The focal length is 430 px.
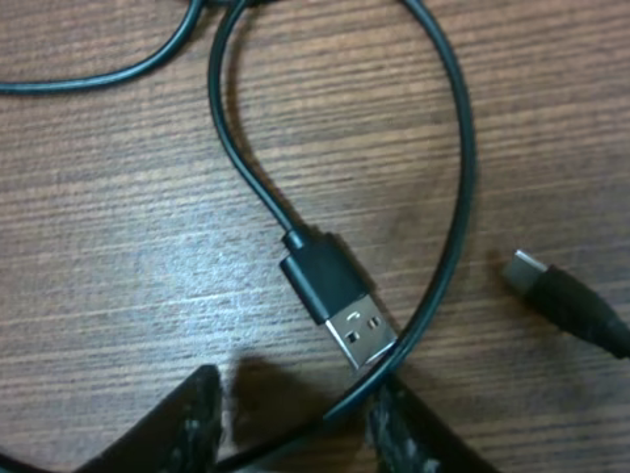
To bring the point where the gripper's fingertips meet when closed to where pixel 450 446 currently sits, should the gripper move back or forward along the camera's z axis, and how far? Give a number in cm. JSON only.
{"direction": "back", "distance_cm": 3.3}

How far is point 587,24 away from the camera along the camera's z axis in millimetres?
106

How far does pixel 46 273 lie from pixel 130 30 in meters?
0.072

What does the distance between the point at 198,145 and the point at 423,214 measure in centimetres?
6.1

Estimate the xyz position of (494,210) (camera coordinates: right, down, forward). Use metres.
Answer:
(0.043, -0.006, 0.104)

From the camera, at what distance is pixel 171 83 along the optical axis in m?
0.115

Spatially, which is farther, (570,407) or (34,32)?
(34,32)

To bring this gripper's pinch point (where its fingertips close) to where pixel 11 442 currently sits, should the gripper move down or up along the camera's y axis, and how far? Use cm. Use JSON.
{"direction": "down", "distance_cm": 2.1}

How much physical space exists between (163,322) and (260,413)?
0.034 metres

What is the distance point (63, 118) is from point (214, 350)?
0.078 meters

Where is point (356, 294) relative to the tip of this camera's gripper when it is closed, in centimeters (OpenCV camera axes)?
(1.3, -2.1, 0.3)

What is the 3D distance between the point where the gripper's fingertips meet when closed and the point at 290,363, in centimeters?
1.1

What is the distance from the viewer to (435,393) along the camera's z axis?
0.101 meters

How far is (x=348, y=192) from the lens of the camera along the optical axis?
10.8cm

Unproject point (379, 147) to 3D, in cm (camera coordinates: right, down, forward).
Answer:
(1.6, -2.2, 10.8)

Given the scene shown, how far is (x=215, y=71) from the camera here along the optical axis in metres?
0.109

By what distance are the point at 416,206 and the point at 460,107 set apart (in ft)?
0.086

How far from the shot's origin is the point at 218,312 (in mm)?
108

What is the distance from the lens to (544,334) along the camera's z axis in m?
0.100

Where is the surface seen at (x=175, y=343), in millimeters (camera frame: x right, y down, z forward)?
(-36, 28, 109)

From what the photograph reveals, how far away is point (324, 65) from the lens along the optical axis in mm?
111

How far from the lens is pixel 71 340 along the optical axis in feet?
0.367

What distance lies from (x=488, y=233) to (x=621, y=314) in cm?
3.5
